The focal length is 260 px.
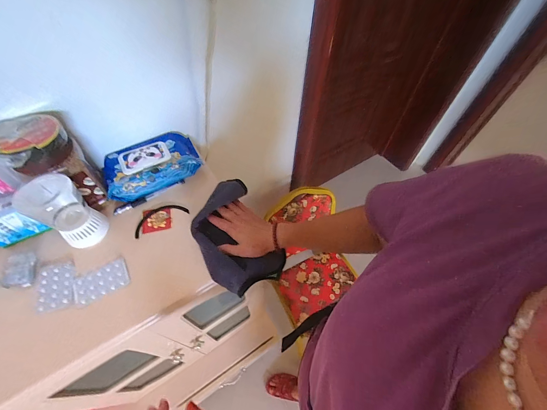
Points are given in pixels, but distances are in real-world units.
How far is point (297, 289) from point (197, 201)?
611 mm

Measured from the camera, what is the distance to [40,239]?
1.553 ft

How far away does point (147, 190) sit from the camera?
51.9 cm

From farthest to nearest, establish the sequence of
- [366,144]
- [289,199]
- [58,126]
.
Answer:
[366,144] → [289,199] → [58,126]

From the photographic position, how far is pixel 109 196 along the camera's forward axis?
1.651ft

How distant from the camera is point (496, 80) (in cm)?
107.5

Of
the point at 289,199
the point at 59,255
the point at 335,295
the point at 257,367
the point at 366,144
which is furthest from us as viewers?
the point at 366,144

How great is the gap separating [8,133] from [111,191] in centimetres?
16.1

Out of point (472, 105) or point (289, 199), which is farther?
point (472, 105)

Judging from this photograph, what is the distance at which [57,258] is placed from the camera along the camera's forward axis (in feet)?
1.502

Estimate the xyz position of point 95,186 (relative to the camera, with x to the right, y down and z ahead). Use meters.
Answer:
(-0.331, -0.035, 0.478)

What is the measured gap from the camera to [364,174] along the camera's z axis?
1.817 m

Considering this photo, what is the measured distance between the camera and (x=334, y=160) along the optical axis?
63.12 inches

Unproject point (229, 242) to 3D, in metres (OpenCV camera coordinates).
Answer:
(-0.079, 0.067, 0.465)

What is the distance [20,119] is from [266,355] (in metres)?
1.166

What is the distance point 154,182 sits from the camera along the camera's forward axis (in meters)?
0.517

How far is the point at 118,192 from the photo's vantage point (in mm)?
496

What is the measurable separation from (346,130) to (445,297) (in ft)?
4.186

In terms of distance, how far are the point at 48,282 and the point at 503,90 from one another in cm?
167.8

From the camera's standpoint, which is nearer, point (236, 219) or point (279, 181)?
point (236, 219)

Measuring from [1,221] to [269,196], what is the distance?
80.2 cm

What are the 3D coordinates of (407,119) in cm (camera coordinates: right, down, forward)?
(72.8, -46.4, 140.3)

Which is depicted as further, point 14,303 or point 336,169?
point 336,169
